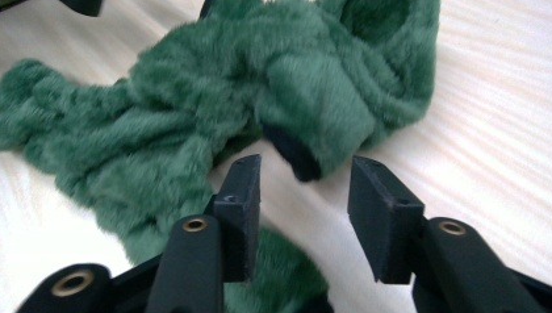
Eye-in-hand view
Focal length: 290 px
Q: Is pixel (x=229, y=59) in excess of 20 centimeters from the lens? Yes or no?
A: No
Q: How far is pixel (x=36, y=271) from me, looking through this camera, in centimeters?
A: 14.9 centimeters or so.
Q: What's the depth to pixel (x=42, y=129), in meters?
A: It's about 0.167 meters away.
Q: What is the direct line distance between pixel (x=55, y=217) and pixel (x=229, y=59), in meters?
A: About 0.135 meters.
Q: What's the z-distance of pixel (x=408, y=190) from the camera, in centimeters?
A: Roughly 7.6 centimeters from the viewpoint.
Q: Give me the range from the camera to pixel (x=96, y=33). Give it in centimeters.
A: Approximately 24.6 centimeters.
